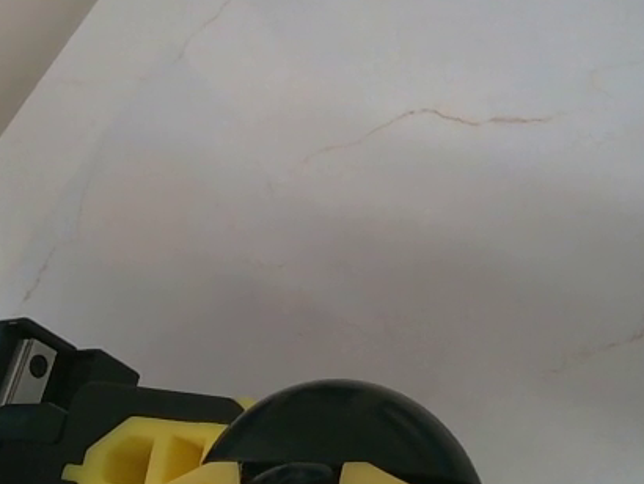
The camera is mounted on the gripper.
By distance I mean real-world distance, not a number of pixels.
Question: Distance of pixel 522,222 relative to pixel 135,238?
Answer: 24.2 centimeters

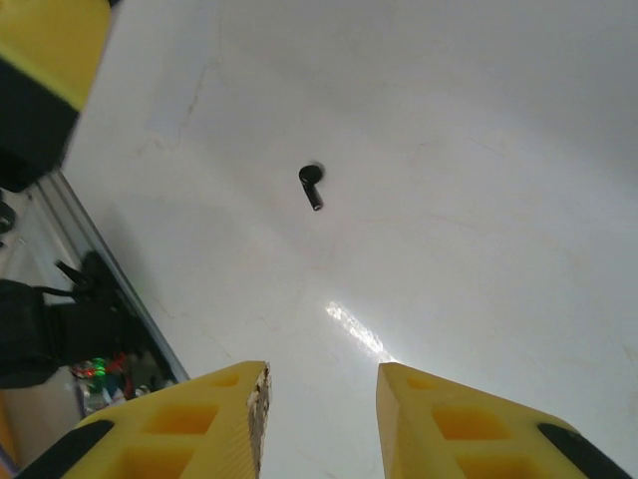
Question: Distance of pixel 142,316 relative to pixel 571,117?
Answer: 40.2 centimeters

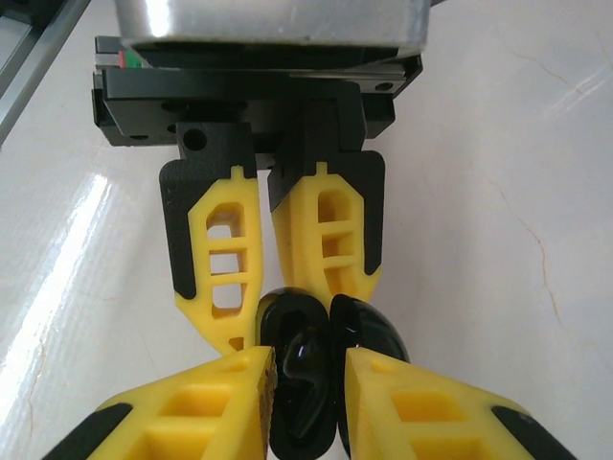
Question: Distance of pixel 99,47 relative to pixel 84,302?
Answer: 17.0 centimeters

